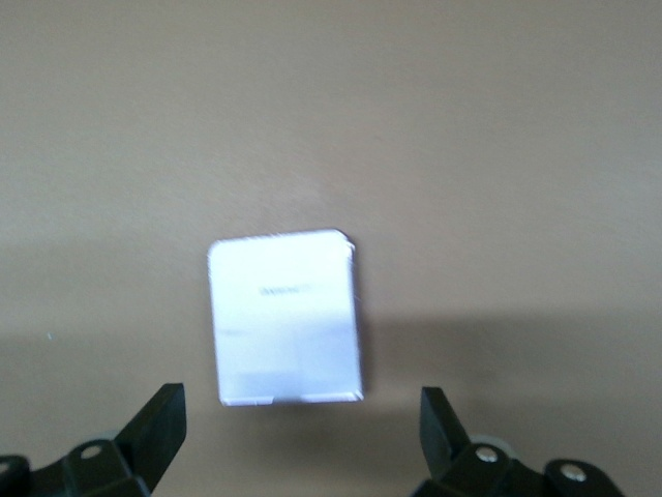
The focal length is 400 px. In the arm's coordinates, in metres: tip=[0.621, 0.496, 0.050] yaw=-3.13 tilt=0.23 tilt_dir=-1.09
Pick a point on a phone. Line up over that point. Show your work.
Phone: pixel (283, 300)
Spot straight below the gripper: (318, 377)
Gap right in the picture ~ -0.017 m
Gap up in the picture ~ 0.038 m
Picture right, in the arm's axes = (cos(yaw), sin(yaw)) = (cos(-3.13), sin(-3.13)) = (-1.000, -0.012)
Picture up, in the arm's axes = (-sin(yaw), cos(yaw)) = (0.012, -1.000)
Move = gap right * picture right + gap up * picture up = -0.017 * (-1.000, -0.012) + 0.038 * (0.012, -1.000) = (0.017, -0.038) m
Target = tip + move = (0.621, 0.496) + (0.017, -0.038) = (0.638, 0.458) m
Distance to move = sqrt(0.017**2 + (-0.038)**2) = 0.042 m
Lined up before the move (within 0.02 m)? 0.042 >= 0.02, so no
